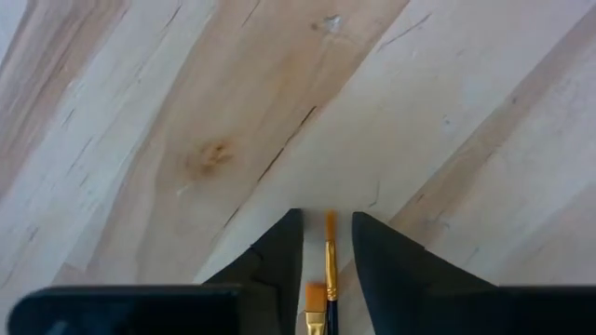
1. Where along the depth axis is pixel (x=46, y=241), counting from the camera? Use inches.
Maybe 4.3 inches.
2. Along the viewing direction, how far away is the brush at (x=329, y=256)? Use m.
I'd estimate 0.111 meters.
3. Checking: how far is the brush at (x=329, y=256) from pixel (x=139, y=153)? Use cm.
roughly 7.5 centimeters
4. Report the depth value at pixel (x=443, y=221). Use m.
It's roughly 0.108 meters from the lens.
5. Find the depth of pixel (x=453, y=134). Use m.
Roughly 0.097 meters.
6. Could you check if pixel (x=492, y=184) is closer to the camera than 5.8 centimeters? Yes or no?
no
